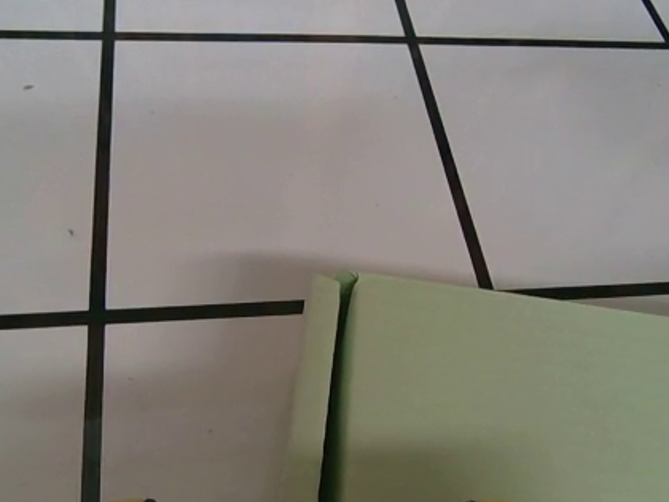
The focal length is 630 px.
<question>Find the distance between the spot at pixel <133, 137> and the camera. No need to be exact.</question>
<answer>Approximately 178 mm</answer>
<question>What's the front-to-back distance from the spot at pixel <602, 289> to the spot at pixel <174, 37>, relative to the camera? No need to be exact.</question>
<answer>Approximately 28 mm</answer>
<question>The spot at pixel <518, 58> vs the spot at pixel <293, 128>: is the first one nearer the camera? (Y/N)</question>
<answer>N</answer>
<question>Please verify whether the lens is less than 100 mm from the spot at pixel <617, 281>. (Y/N)</question>
<answer>N</answer>
<question>In this picture, how far from the camera is the spot at pixel <392, 83>? No need to be exact.</question>
<answer>Approximately 208 mm</answer>
